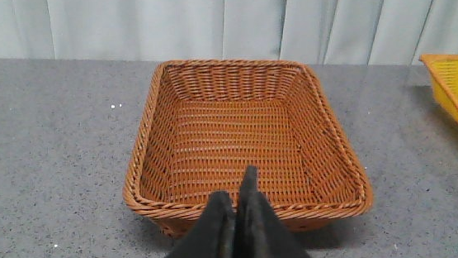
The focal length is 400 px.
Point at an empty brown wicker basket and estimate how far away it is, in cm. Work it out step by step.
Pixel: (145, 122)
Edges: (132, 151), (347, 140)
Apparent size = sqrt((347 - 132)^2 + (151 - 140)^2) = 215 px
Real size: about 24.6 cm
Distance = focal length * real size / apparent size = 400 * 24.6 / 215 = 45.8 cm
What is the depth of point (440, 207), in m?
0.49
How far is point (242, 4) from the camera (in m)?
0.75
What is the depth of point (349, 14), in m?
0.79
